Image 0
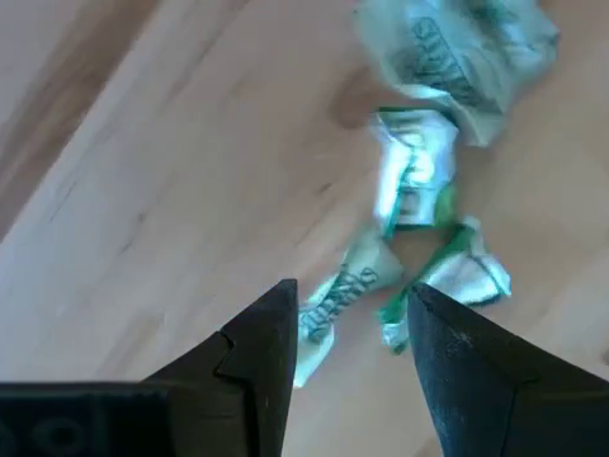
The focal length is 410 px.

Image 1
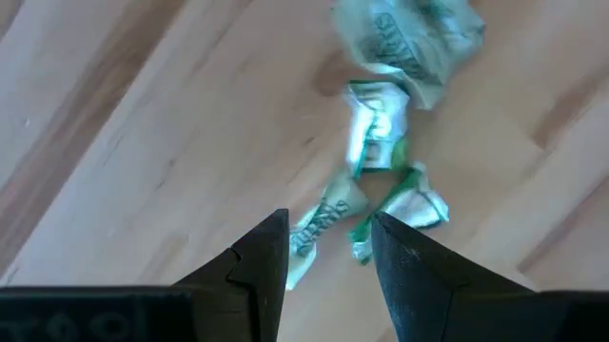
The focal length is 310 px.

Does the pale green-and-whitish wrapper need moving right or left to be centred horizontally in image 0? left
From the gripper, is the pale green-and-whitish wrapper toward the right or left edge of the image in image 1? right
